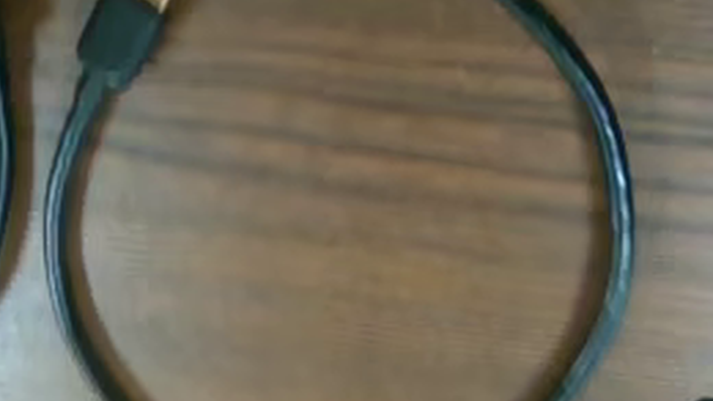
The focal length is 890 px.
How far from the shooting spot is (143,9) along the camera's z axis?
187 millimetres

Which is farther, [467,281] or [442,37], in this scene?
[467,281]

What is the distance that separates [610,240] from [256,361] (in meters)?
0.09

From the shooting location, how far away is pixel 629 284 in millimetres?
199

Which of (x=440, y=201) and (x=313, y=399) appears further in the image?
(x=313, y=399)

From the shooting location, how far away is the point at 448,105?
0.19 meters

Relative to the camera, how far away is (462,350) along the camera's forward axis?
0.22 m

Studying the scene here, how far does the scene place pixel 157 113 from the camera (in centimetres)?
20.6

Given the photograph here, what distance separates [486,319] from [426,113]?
52mm

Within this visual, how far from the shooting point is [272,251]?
0.21 metres

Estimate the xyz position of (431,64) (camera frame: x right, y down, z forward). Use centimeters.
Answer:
(1.6, -2.9, 18.9)

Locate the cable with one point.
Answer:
[612, 193]

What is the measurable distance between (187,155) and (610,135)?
95 millimetres

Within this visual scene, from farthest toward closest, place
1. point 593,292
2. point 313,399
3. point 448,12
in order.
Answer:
point 313,399 > point 593,292 > point 448,12

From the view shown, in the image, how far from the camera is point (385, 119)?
0.20 metres

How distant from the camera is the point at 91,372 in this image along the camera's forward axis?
0.783ft

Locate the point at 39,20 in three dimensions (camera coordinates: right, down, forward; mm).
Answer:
(-74, -42, 202)

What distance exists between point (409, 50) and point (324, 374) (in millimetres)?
86
